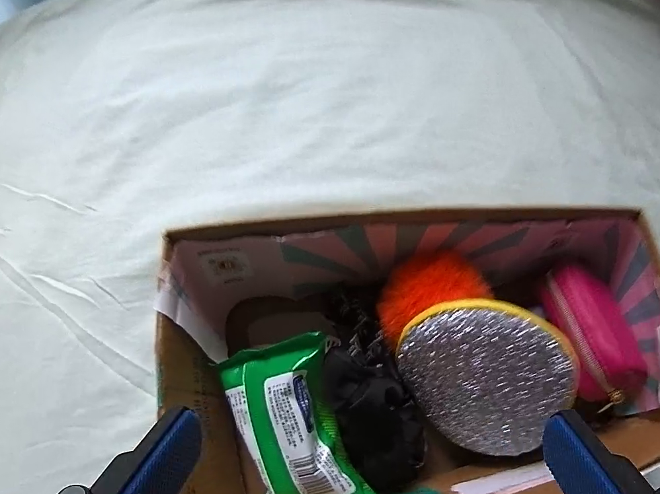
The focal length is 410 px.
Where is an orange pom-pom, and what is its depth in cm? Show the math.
Pixel: (430, 284)
Endpoints: (379, 317), (474, 266)
Size in the image = sqrt((474 - 379)^2 + (317 - 266)^2) = 108 px
True size ≈ 6.1 cm
Depth = focal length * true size / size in the image = 410 * 6.1 / 108 = 23.2 cm
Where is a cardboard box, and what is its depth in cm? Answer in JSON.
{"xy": [215, 453], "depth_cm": 20.0}
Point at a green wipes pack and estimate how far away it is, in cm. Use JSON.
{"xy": [295, 426], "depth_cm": 19.6}
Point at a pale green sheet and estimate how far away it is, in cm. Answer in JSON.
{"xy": [308, 123], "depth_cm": 31.7}
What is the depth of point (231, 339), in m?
0.252
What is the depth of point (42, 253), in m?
0.258
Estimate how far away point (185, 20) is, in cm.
34.6
